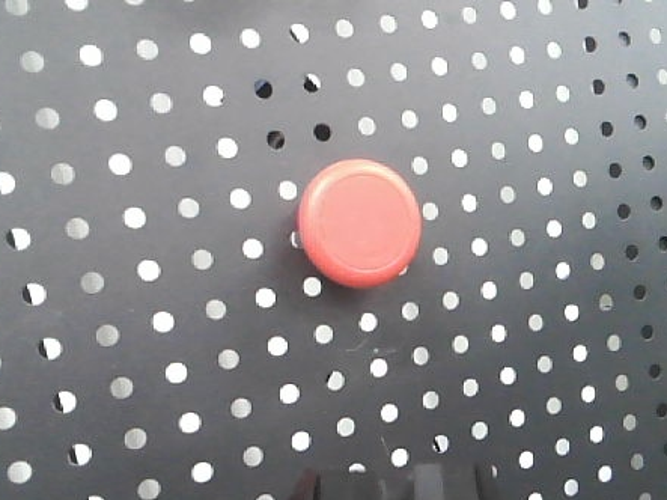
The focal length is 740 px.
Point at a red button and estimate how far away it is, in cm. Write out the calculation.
Pixel: (362, 225)
Endpoints: (313, 177), (405, 268)
Size in the image = √((405 − 313)² + (268 − 177)²) = 129 px
True size ≈ 4.1 cm
Depth = focal length × true size ÷ size in the image = 740 × 4.1 ÷ 129 = 23.5 cm
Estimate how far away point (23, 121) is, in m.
0.217
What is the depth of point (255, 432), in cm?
24.2
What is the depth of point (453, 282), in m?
0.269
